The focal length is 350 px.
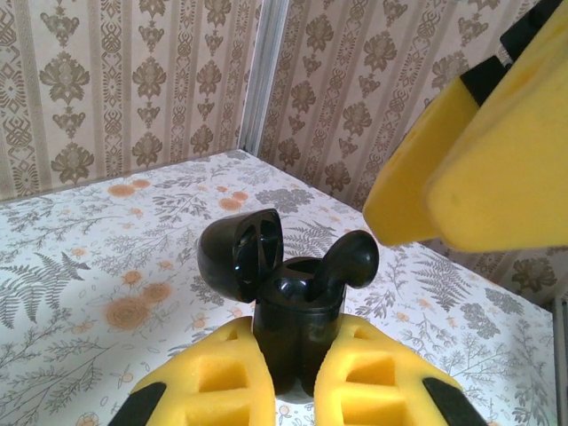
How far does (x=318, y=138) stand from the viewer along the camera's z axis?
79.6cm

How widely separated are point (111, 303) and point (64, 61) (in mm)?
361

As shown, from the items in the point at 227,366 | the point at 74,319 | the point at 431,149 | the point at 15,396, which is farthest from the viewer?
the point at 74,319

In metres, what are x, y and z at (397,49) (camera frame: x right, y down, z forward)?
(0.206, -0.307, 0.642)

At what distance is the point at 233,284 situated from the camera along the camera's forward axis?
0.08 m

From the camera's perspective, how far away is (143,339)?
1.159 feet

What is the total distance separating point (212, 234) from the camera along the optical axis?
8.2 cm

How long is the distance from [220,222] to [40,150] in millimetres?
573

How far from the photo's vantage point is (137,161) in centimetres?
67.2

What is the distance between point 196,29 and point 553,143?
709 millimetres

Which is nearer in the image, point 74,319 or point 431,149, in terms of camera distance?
point 431,149

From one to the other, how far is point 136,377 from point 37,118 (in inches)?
16.10

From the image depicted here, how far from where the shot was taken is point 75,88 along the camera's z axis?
52.1 cm

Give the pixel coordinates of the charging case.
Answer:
(293, 311)

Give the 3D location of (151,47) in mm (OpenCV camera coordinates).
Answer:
(-233, -285, 588)

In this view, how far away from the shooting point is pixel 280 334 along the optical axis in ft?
0.24

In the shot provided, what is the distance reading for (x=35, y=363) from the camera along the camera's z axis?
307 millimetres

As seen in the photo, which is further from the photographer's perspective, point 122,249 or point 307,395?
point 122,249
